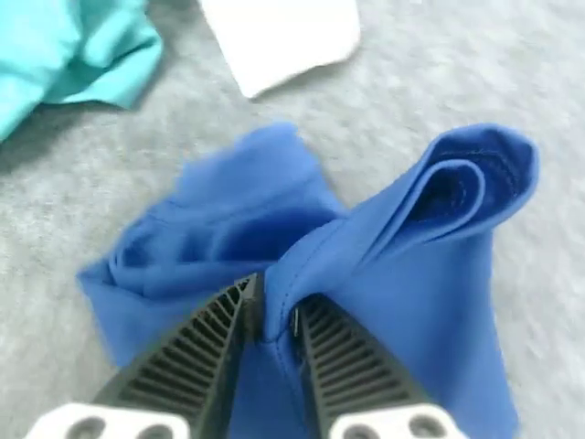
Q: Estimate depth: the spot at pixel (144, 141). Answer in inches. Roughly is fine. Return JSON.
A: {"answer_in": 7}
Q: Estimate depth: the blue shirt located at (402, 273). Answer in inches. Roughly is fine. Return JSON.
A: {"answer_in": 5}
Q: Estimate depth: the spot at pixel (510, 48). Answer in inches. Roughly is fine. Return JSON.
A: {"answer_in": 9}
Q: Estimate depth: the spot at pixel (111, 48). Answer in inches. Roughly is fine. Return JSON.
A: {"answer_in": 7}
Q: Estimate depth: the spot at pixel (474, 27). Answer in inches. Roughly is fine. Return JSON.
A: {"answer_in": 9}
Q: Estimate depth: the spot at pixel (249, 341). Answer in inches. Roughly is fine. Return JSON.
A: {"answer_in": 5}
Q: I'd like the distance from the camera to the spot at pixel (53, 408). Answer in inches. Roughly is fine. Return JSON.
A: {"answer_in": 6}
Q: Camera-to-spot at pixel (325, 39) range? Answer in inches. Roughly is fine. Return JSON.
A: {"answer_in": 7}
